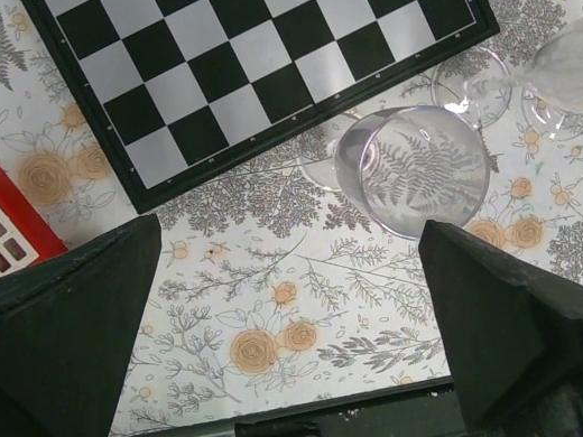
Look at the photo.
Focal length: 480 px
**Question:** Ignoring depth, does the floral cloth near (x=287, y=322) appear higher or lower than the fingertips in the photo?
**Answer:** Lower

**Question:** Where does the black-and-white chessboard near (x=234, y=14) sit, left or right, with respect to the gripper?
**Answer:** Left

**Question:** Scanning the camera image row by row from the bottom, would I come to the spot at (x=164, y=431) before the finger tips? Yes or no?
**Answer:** Yes

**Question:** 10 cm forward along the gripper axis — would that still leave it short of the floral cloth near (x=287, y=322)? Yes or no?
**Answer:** No

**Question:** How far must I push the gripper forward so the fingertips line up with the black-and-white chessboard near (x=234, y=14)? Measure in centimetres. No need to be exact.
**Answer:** 24 cm

